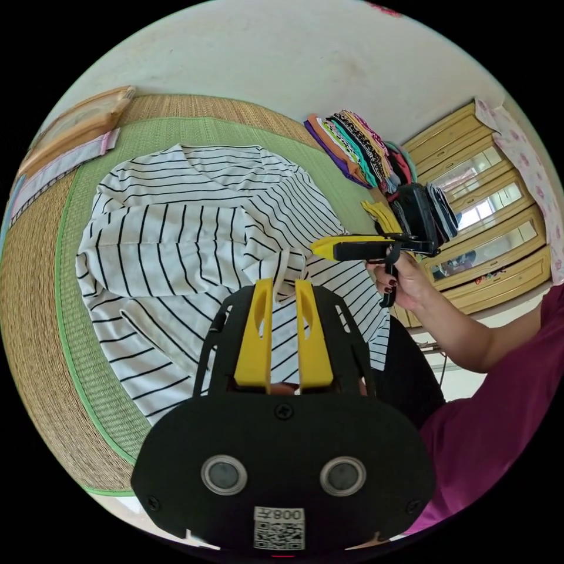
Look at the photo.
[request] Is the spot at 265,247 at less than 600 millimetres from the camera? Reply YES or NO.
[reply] YES
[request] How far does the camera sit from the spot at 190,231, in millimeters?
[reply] 239 millimetres
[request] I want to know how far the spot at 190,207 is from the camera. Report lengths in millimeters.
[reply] 249 millimetres
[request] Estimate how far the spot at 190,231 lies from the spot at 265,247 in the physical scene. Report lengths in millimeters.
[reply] 136 millimetres
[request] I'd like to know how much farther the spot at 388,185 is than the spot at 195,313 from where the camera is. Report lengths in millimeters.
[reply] 901 millimetres
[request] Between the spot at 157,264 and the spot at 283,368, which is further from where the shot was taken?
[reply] The spot at 283,368
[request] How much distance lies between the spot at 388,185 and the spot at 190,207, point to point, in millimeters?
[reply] 1567 millimetres
